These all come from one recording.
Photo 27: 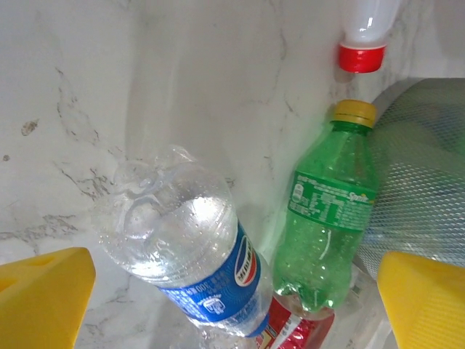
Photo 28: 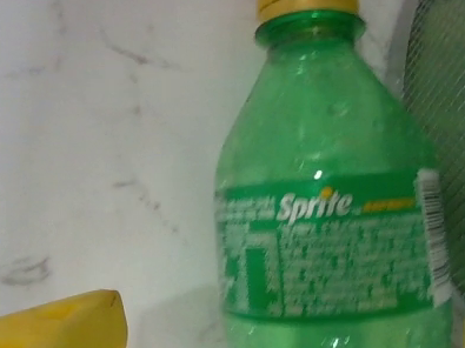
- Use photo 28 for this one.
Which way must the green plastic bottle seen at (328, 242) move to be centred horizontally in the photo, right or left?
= left
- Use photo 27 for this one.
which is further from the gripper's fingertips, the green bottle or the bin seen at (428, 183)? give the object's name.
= bin
